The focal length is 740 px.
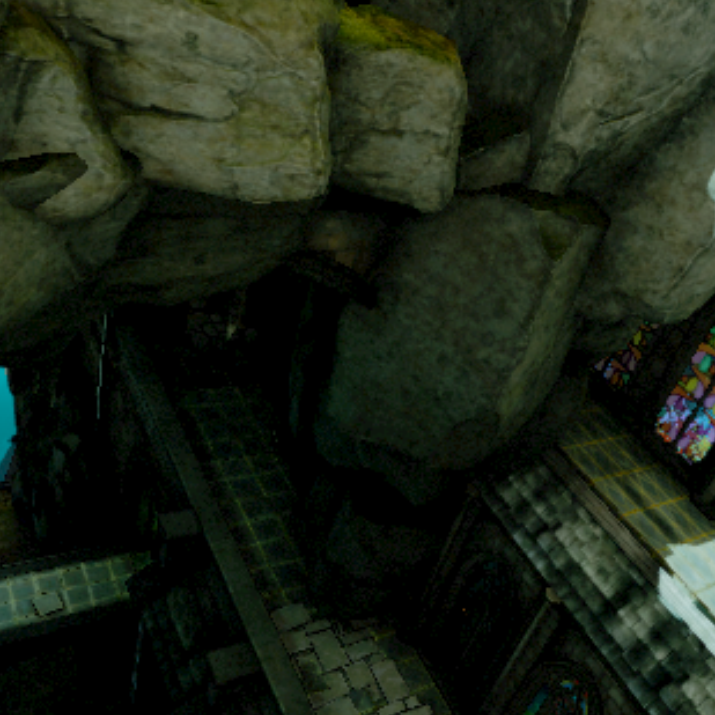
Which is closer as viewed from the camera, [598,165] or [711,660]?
[598,165]

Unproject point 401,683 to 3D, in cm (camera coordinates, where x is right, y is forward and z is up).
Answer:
(126, 1906, -861)

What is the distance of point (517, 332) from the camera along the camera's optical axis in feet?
41.2

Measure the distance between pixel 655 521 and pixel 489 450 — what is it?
12.9 feet

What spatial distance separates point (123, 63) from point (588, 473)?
1195 cm

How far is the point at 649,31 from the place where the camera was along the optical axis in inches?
413

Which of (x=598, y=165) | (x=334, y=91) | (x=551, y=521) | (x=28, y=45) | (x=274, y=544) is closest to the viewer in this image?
(x=28, y=45)

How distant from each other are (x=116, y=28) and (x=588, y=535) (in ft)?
40.9

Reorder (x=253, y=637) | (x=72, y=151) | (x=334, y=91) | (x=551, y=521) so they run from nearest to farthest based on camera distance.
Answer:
(x=72, y=151) < (x=334, y=91) < (x=551, y=521) < (x=253, y=637)

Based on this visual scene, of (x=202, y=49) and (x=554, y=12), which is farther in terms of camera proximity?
(x=554, y=12)

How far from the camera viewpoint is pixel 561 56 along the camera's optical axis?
11166mm

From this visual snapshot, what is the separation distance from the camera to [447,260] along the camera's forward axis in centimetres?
1267

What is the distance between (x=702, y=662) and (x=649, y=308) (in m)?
6.79

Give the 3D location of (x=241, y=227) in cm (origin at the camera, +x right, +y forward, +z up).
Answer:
(-161, 1144, 189)

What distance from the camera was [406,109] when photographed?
10871mm

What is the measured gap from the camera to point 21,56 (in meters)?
8.27

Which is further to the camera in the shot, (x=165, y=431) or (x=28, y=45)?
(x=165, y=431)

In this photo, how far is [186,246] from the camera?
444 inches

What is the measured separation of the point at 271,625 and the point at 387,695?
3468mm

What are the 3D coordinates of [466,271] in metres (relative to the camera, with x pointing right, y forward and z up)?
(1.94, 12.58, 1.43)

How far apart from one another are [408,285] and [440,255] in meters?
0.84

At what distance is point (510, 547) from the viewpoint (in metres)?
16.5

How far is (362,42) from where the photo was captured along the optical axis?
1033 cm
